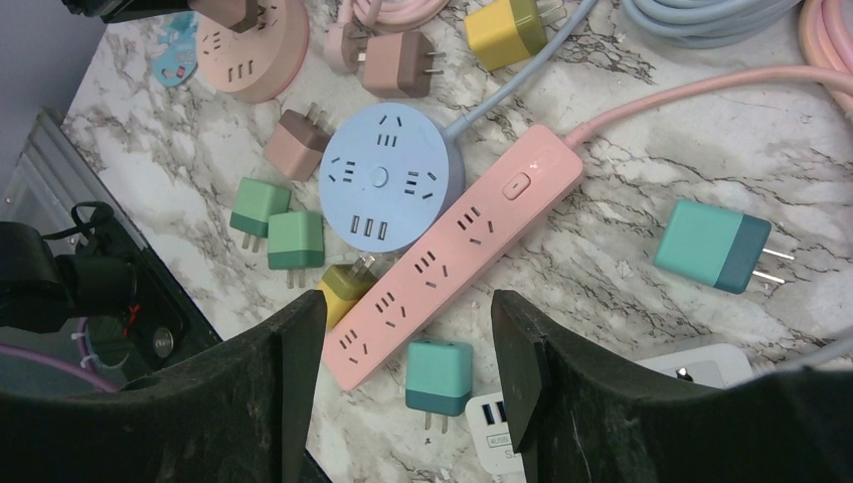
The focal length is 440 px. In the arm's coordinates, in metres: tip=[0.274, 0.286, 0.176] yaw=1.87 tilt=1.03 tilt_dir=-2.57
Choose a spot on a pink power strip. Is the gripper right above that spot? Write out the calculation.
Pink power strip: at (534, 175)
Where the gripper would land: (518, 291)
Error right in the image: about 0.019 m
Error up in the image: about 0.071 m
Image right, in the arm's axes = (cos(yaw), sin(yaw)) = (cos(1.87), sin(1.87)) = (-0.295, 0.956)
Image up, in the arm's axes = (-sin(yaw), cos(yaw)) = (-0.956, -0.295)
Move = error right * image right + error up * image up = 0.019 * (-0.295, 0.956) + 0.071 * (-0.956, -0.295) = (-0.073, -0.003) m
New position = tip + move = (0.274, 0.286) + (-0.073, -0.003) = (0.201, 0.283) m
Distance to move = sqrt((-0.073)^2 + (-0.003)^2) = 0.073 m
Lined up (within 0.02 m)? 0.073 >= 0.02, so no
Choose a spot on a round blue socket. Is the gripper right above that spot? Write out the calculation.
Round blue socket: at (392, 170)
Where the gripper would land: (518, 291)
Error right in the image: about -0.079 m
Error up in the image: about 0.085 m
Image right, in the arm's axes = (cos(yaw), sin(yaw)) = (cos(1.87), sin(1.87)) = (-0.295, 0.956)
Image up, in the arm's axes = (-sin(yaw), cos(yaw)) = (-0.956, -0.295)
Move = error right * image right + error up * image up = -0.079 * (-0.295, 0.956) + 0.085 * (-0.956, -0.295) = (-0.058, -0.101) m
New position = tip + move = (0.274, 0.286) + (-0.058, -0.101) = (0.216, 0.185) m
Distance to move = sqrt((-0.058)^2 + (-0.101)^2) = 0.116 m
Lined up (within 0.02 m)? 0.116 >= 0.02, so no
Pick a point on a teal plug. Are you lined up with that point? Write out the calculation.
Teal plug: at (440, 359)
Where the gripper would land: (518, 291)
Error right in the image: about -0.048 m
Error up in the image: about -0.045 m
Image right, in the arm's axes = (cos(yaw), sin(yaw)) = (cos(1.87), sin(1.87)) = (-0.295, 0.956)
Image up, in the arm's axes = (-sin(yaw), cos(yaw)) = (-0.956, -0.295)
Move = error right * image right + error up * image up = -0.048 * (-0.295, 0.956) + (-0.045) * (-0.956, -0.295) = (0.057, -0.033) m
New position = tip + move = (0.274, 0.286) + (0.057, -0.033) = (0.331, 0.253) m
Distance to move = sqrt(0.057^2 + (-0.033)^2) = 0.066 m
Lined up (within 0.02 m)? 0.066 >= 0.02, so no
